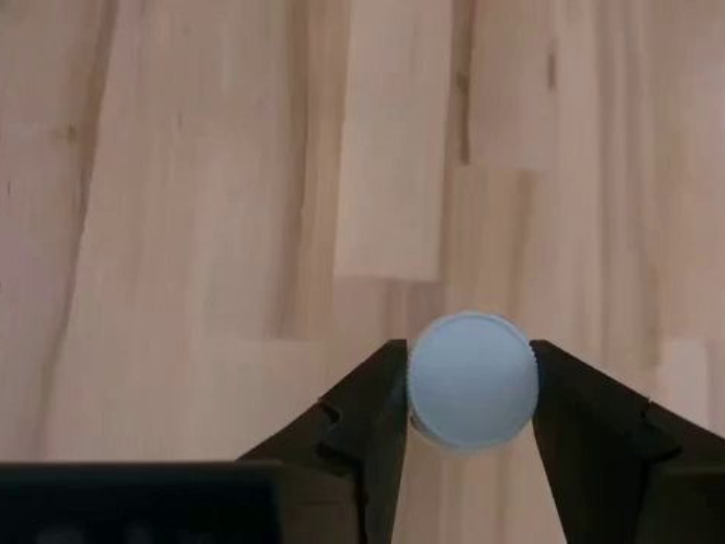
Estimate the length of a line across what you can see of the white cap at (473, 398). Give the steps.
True span ≈ 2.5 cm
Opposite edges: (466, 313), (478, 447)
Apparent span = sqrt((478 - 466)^2 + (447 - 313)^2) = 135 px
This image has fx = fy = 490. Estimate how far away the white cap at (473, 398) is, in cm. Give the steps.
Distance from the camera = focal length * true span / apparent span = 490 * 2.5 / 135 = 9.1 cm
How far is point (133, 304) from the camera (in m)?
0.179
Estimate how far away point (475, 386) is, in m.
0.094
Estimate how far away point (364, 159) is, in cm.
20.2
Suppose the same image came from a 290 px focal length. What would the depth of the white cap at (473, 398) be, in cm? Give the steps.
Distance from the camera = focal length * true span / apparent span = 290 * 2.5 / 135 = 5.4 cm
